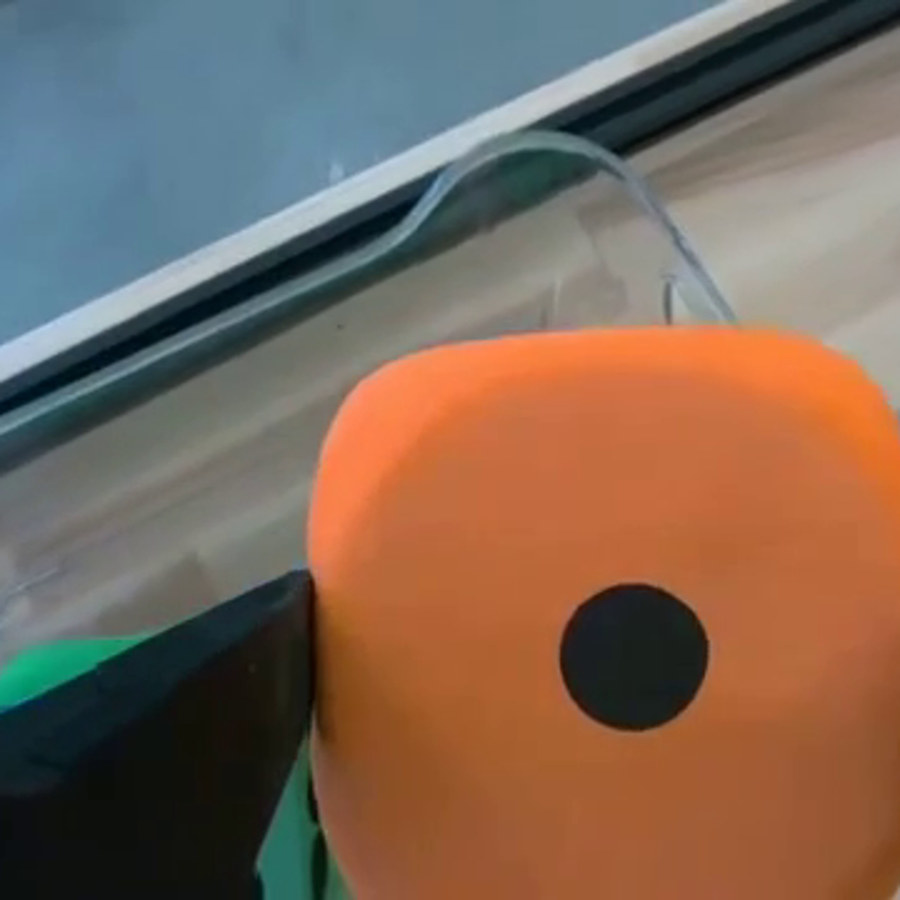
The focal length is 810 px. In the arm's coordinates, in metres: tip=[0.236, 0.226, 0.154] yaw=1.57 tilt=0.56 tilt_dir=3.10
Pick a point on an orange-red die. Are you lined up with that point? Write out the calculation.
Orange-red die: at (611, 653)
Where the gripper would land: (619, 597)
Gap right in the picture ~ -0.003 m
Gap up in the picture ~ -0.007 m
Picture right, in the arm's axes = (cos(yaw), sin(yaw)) = (cos(1.57), sin(1.57)) = (0.001, 1.000)
Picture up, in the arm's axes = (-sin(yaw), cos(yaw)) = (-1.000, 0.001)
Move = gap right * picture right + gap up * picture up = -0.003 * (0.001, 1.000) + (-0.007) * (-1.000, 0.001) = (0.007, -0.003) m
Goal = tip + move = (0.236, 0.226) + (0.007, -0.003) = (0.243, 0.223) m
Distance to move = sqrt(0.007**2 + (-0.003)**2) = 0.008 m
Lined up (within 0.02 m)? 0.008 < 0.02, so yes
